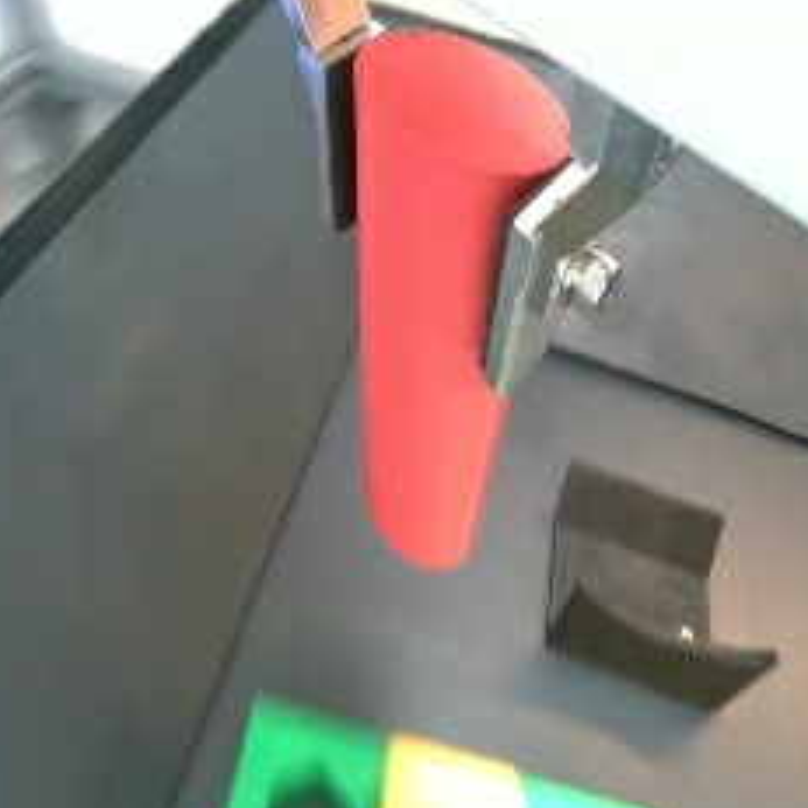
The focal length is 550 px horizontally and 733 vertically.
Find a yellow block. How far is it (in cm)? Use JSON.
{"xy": [424, 785], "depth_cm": 25.3}
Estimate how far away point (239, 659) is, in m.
0.372
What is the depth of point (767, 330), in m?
0.500
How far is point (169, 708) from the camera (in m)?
0.329
